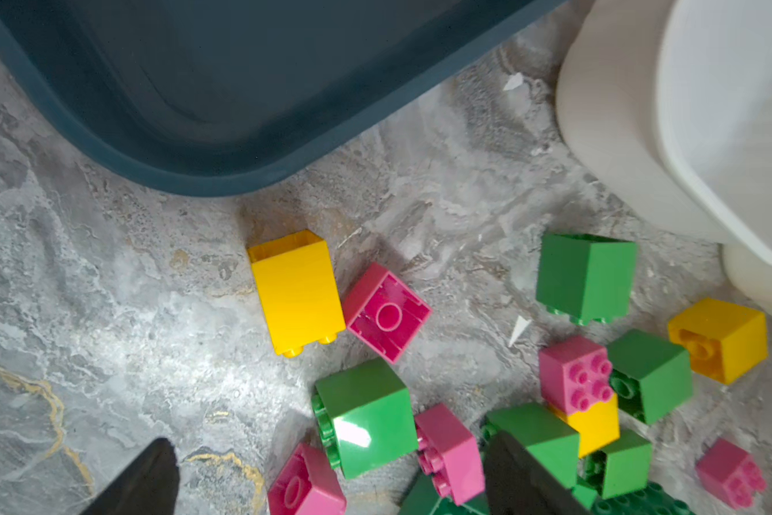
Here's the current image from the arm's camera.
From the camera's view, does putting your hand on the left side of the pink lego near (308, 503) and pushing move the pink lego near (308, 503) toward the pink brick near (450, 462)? yes
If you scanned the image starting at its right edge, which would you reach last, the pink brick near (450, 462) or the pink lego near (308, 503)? the pink lego
